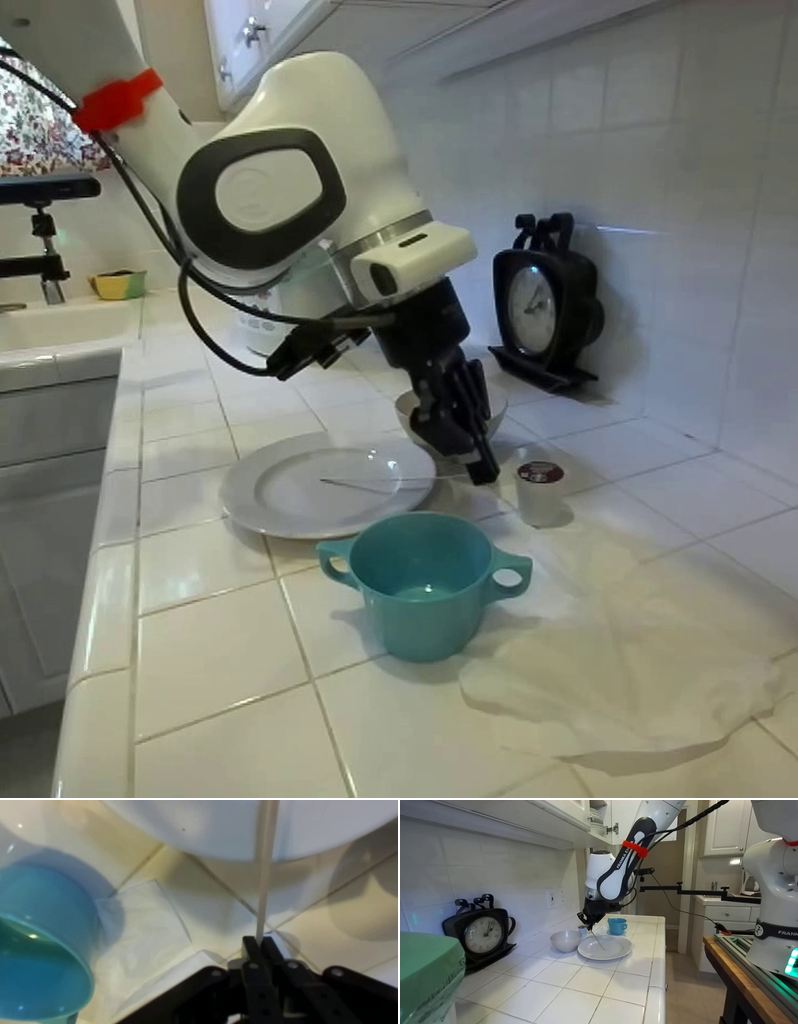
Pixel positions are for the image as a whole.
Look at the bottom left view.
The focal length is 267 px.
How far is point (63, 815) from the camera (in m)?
0.15
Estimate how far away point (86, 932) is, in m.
0.16
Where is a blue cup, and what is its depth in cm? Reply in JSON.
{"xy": [46, 891], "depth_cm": 14.9}
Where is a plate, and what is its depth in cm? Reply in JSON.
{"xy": [210, 834], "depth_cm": 14.3}
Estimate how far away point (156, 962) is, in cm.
23.6
